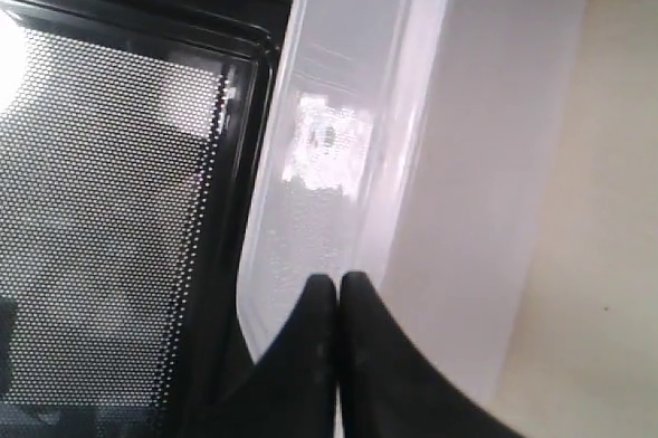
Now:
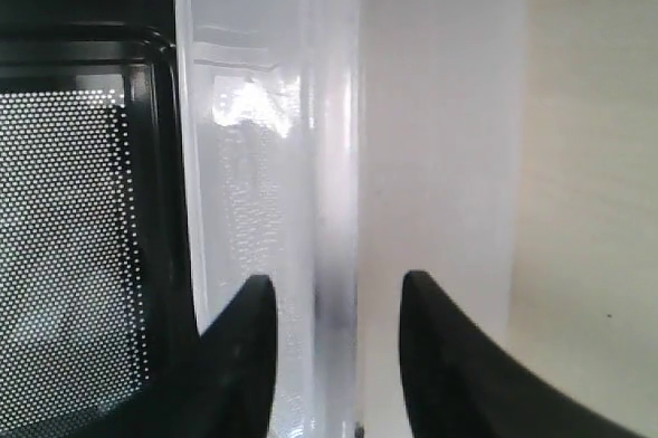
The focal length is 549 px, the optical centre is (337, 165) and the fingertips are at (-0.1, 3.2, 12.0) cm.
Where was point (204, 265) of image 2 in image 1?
[256, 240]
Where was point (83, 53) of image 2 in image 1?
[201, 38]
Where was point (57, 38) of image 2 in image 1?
[184, 21]
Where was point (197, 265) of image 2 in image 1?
[248, 242]
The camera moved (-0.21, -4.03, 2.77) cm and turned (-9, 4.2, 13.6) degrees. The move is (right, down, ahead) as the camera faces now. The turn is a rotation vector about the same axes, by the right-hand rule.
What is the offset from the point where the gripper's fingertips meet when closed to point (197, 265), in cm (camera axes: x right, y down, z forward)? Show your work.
Match in image 1: (248, 242)
Lens distortion: small
With the camera's turn undone = (248, 242) rotated by (9, -4.2, -13.6) degrees = (218, 180)
Shift in y = 180 - 265 = -85 px
Pixels from centre = 180 - 165 = 15 px
Depth = (focal length * move down - pixels from centre * move ahead) / shift = (549 * (-4.03) - 15 * 2.77) / (-85) = (-2212.47 - 41.55) / (-85) = -2254.02 / (-85) = 26.5 cm
Right of the camera = (x - centre x) * depth / focal length = (197 - 337) * 26.5 / 549 = -6.8 cm
Down from the camera = (y - centre y) * depth / focal length = (265 - 165) * 26.5 / 549 = 4.8 cm
From the fingertips = (right, down, depth) - fingertips = (-6.8, 4.8, 26.5) - (-0.1, 3.2, 12.0) = (-6.7, 1.6, 14.5) cm
Between the fingers? no
